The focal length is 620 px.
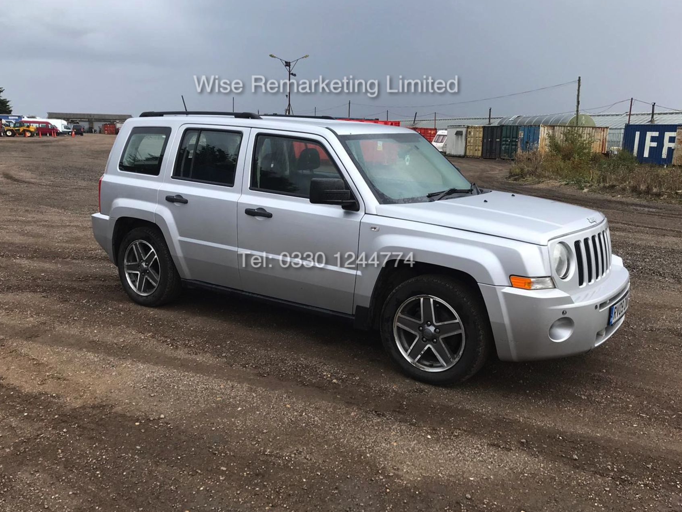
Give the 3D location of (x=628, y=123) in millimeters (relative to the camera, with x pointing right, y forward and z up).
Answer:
(20581, 44554, 9499)

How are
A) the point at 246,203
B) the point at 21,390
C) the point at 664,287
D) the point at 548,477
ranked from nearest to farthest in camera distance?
1. the point at 548,477
2. the point at 21,390
3. the point at 246,203
4. the point at 664,287

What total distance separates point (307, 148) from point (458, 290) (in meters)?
1.75

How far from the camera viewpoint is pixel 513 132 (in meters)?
43.1

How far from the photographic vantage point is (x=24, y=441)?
3624 mm

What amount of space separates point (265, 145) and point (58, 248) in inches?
204

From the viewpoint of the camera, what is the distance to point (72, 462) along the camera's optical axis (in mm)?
3418

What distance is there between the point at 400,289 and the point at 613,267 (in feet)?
6.03

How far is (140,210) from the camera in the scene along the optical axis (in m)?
5.93

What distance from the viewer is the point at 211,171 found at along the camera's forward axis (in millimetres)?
5572

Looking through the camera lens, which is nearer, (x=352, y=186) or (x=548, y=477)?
(x=548, y=477)

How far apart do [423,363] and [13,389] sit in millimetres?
2935

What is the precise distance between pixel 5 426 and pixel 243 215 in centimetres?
238

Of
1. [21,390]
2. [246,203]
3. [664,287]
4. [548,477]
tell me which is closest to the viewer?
[548,477]

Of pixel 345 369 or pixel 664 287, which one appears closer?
pixel 345 369

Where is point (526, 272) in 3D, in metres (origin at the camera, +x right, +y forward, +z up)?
(1.20, 4.02, -0.11)

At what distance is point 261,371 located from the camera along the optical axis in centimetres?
471

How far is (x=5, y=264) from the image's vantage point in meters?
7.90

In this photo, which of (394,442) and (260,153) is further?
(260,153)

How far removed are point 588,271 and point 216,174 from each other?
3.21 meters

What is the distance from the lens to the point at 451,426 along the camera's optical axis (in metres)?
3.95

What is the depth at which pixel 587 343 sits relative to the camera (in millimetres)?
4245

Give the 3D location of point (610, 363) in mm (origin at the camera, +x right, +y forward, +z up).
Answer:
(2190, 5047, -872)
